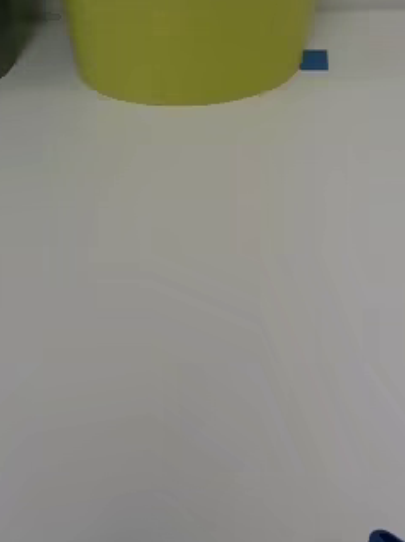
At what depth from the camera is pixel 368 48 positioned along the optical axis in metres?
0.51

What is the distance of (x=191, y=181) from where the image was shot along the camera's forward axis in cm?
36.2

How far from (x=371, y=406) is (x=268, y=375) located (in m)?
0.04

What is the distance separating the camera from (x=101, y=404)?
233mm

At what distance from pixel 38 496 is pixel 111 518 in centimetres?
2.5

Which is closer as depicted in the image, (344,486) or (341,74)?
(344,486)

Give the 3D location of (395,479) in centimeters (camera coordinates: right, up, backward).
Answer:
(6.0, -6.5, -21.0)

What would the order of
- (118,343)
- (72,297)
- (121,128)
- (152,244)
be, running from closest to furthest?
1. (118,343)
2. (72,297)
3. (152,244)
4. (121,128)

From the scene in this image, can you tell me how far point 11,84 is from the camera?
1.571 feet

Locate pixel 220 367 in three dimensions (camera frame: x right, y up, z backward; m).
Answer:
(0.007, -0.036, -0.250)

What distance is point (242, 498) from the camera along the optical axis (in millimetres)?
203

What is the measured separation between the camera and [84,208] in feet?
1.12

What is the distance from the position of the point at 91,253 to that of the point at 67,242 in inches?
0.59

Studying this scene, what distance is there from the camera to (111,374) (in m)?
0.25

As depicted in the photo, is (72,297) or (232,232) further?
(232,232)

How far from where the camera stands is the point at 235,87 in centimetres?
43.9

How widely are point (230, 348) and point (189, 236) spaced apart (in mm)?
80

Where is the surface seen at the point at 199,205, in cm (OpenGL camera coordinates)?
(-0.2, 3.2, -34.3)

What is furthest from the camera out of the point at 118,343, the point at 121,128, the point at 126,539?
the point at 121,128

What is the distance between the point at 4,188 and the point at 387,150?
207 mm

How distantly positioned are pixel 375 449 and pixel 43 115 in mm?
309

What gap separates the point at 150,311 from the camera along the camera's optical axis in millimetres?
276

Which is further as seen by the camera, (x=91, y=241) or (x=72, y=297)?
(x=91, y=241)
